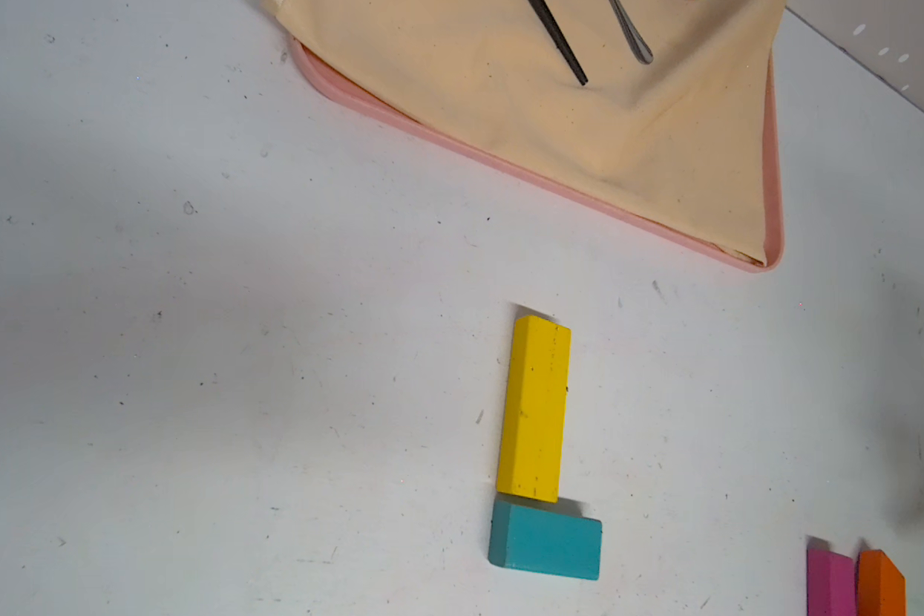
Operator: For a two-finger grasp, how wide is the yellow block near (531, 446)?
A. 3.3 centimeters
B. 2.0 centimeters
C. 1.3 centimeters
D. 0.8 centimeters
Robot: A. 3.3 centimeters
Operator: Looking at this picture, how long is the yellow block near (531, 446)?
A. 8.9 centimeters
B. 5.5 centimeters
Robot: A. 8.9 centimeters
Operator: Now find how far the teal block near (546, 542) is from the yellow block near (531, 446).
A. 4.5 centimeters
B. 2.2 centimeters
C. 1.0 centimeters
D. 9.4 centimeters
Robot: A. 4.5 centimeters
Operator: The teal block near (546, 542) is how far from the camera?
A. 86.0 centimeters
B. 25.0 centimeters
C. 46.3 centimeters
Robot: B. 25.0 centimeters
